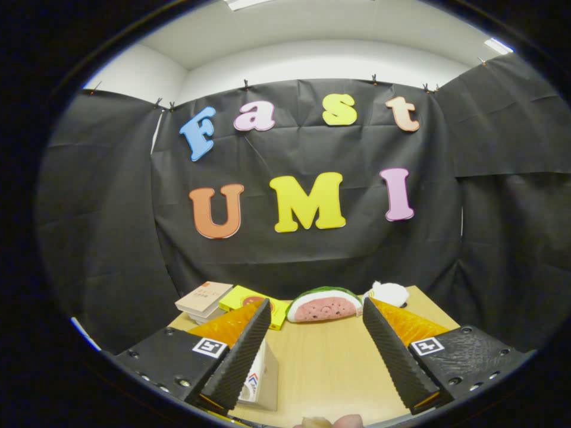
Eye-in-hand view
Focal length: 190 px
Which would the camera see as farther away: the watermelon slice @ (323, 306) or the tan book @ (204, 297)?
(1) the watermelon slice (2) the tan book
(2)

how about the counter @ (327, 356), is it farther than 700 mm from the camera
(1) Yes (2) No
(2)

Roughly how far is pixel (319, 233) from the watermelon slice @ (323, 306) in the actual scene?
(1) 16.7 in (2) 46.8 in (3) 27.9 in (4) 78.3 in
(1)

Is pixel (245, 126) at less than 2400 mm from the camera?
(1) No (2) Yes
(2)

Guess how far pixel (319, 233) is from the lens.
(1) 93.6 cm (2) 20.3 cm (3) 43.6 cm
(1)

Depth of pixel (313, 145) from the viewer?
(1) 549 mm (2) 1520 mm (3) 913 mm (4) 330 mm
(3)

